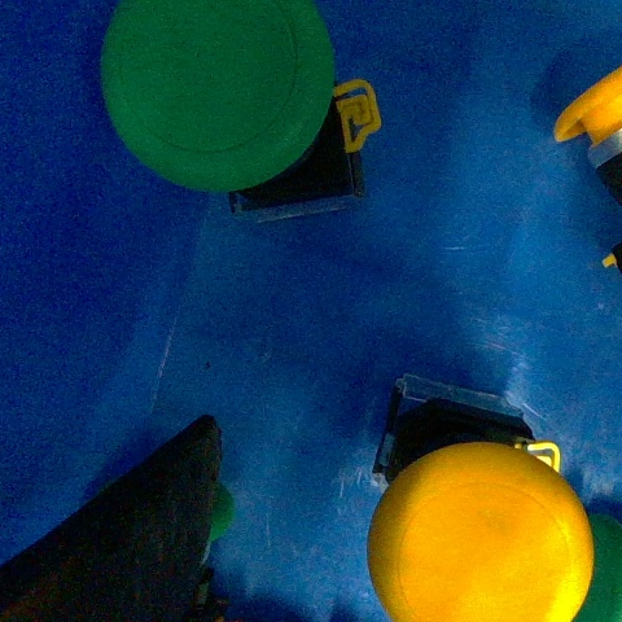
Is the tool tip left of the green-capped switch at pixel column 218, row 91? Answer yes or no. No.
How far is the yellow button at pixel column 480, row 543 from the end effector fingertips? Roughly 2.5 cm.
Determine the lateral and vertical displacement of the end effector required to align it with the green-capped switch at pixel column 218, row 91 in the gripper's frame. Left 3.6 cm, up 5.9 cm.
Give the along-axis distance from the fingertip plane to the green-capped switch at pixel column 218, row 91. 1.6 cm.
